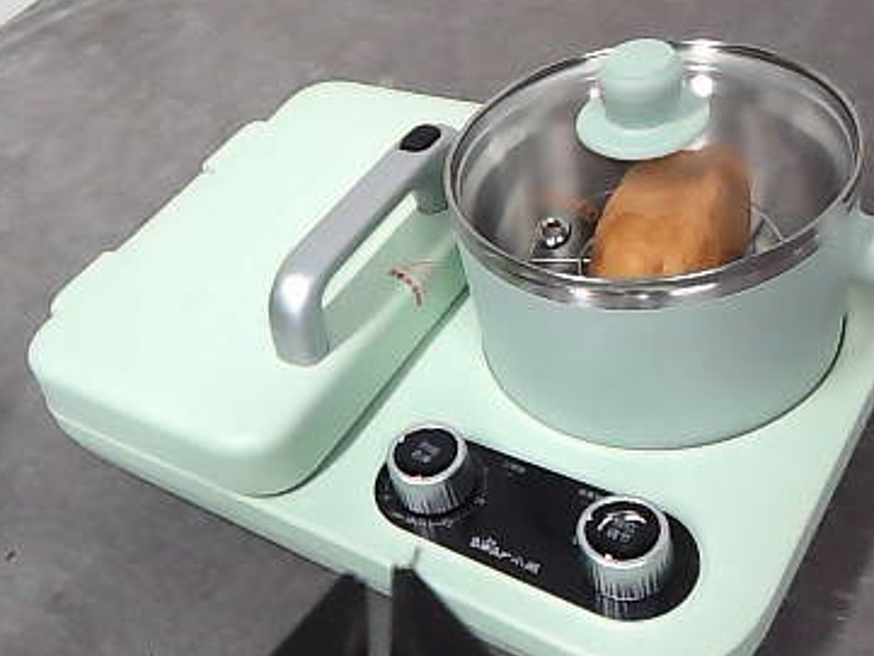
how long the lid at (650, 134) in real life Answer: 15.4 centimeters
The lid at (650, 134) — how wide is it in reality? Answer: 10.0 centimeters
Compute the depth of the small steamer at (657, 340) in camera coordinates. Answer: 39.2 centimeters
